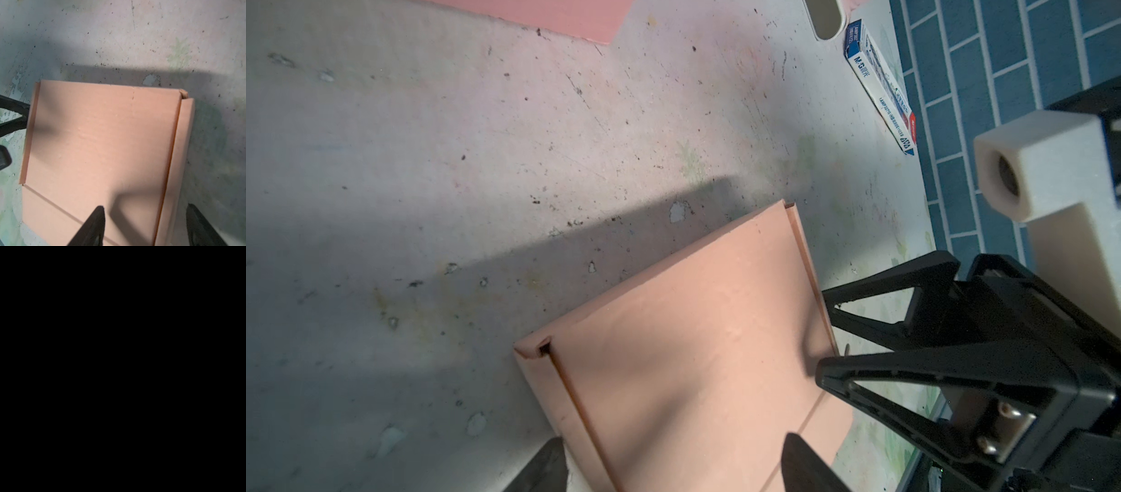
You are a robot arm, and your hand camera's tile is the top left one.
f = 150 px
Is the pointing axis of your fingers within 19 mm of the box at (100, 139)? Nope
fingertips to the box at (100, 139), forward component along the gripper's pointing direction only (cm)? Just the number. 3
